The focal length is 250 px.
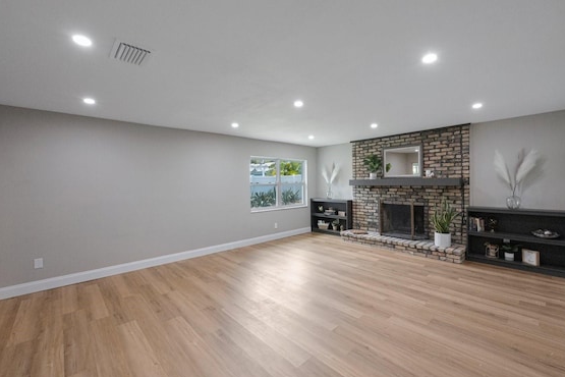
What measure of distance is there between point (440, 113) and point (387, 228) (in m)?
2.76

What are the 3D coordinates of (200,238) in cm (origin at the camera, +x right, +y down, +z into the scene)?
(-159, 98, 493)

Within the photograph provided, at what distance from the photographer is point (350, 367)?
1.85 meters

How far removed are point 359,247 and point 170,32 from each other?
4.83 meters

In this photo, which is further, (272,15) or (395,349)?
(395,349)

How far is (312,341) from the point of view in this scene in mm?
2156

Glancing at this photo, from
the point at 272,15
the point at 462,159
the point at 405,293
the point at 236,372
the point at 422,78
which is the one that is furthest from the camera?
the point at 462,159

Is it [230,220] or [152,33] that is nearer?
[152,33]

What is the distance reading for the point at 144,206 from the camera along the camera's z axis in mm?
4331

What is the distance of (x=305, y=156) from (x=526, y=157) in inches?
175

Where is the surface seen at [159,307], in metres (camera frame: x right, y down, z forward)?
(-1.38, 1.33, 2.89)

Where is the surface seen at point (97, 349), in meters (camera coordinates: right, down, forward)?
(-1.55, 1.35, 2.18)

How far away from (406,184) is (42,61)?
218 inches

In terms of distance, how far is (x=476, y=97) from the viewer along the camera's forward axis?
2975 millimetres

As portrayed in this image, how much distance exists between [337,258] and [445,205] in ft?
7.66

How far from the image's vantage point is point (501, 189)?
4137 millimetres

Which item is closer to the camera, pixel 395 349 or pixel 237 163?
pixel 395 349

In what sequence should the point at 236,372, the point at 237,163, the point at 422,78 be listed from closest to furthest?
1. the point at 236,372
2. the point at 422,78
3. the point at 237,163

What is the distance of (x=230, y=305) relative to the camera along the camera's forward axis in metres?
2.87

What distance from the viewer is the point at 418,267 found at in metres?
3.91

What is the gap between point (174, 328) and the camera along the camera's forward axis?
2.45 metres

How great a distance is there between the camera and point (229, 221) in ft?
17.6

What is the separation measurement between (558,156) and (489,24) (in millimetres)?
3505
